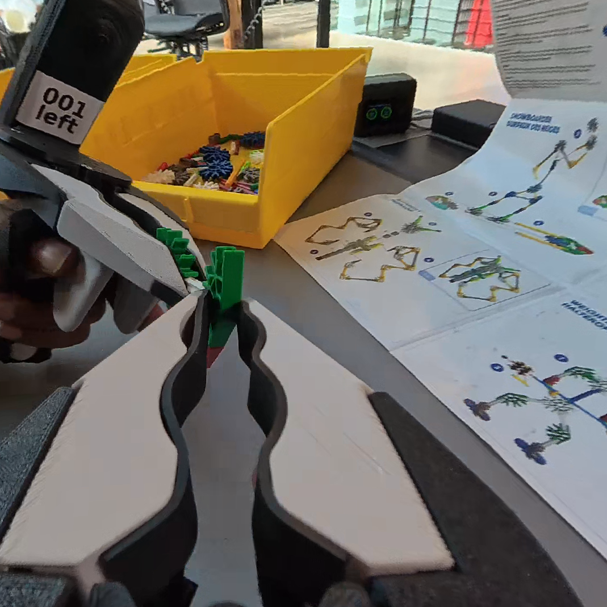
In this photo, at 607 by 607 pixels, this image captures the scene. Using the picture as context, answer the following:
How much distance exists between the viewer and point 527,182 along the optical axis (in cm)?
45.2

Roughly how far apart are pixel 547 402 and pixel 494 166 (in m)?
0.287

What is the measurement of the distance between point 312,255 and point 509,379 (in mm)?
175

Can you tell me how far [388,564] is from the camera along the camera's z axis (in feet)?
0.208

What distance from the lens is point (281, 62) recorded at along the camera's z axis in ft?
1.903

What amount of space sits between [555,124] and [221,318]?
40.3 centimetres

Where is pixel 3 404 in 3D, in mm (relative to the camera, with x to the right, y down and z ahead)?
(-182, 60, 245)

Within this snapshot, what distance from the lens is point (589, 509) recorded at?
8.41 inches

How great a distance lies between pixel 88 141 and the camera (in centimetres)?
42.7

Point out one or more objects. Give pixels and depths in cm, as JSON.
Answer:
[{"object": "glossy yellow bin", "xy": [301, 133], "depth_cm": 39.7}]

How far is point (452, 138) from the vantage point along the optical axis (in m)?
0.615

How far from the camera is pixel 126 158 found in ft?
1.568

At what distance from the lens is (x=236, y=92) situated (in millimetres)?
606

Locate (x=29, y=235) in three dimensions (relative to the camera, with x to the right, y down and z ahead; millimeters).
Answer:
(-124, -30, 190)
